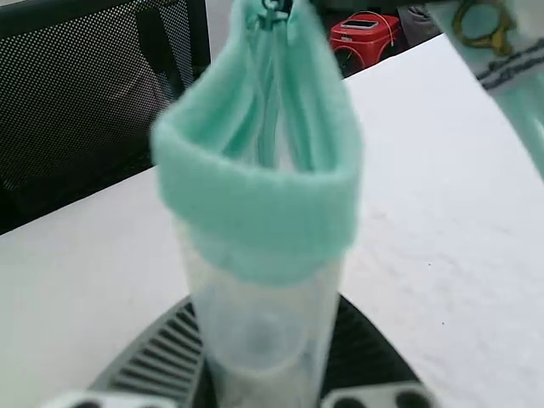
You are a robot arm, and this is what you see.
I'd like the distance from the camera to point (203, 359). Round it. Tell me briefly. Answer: 4 in.
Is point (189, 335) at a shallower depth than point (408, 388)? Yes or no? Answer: No.
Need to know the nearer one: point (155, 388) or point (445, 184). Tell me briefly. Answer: Point (155, 388), it seems.
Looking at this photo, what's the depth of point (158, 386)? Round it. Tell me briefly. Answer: 3 in from the camera.
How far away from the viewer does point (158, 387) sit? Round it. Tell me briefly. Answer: It's 3 in away.
